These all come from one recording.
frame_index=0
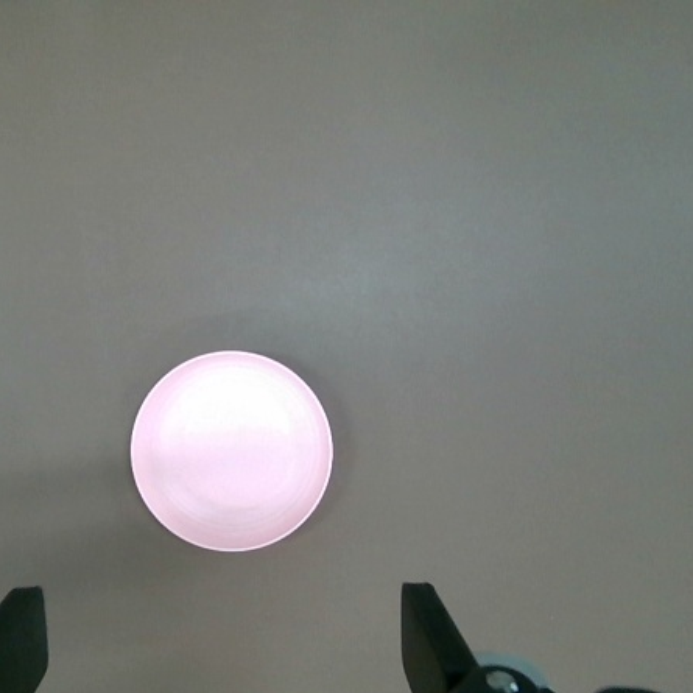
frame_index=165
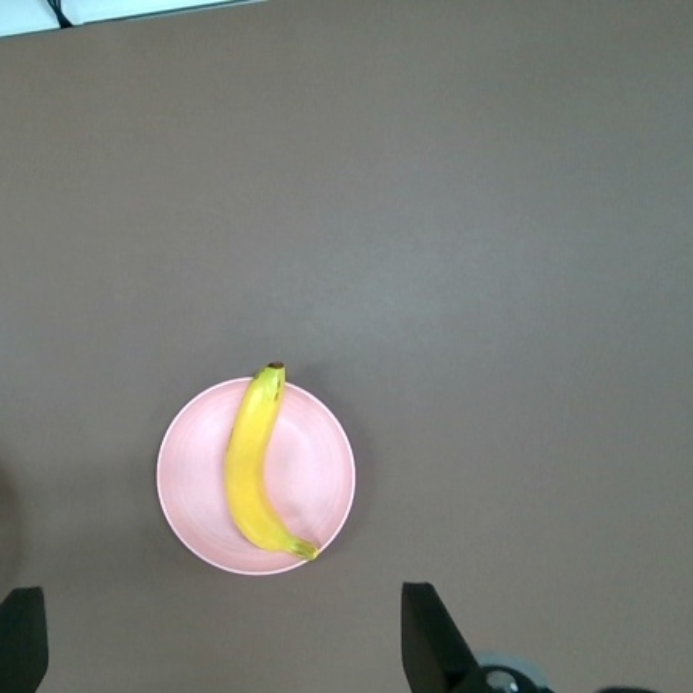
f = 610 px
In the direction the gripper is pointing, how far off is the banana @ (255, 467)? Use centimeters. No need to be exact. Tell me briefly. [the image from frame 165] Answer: 41 cm more.
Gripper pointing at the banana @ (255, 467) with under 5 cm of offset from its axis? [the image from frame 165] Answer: No.
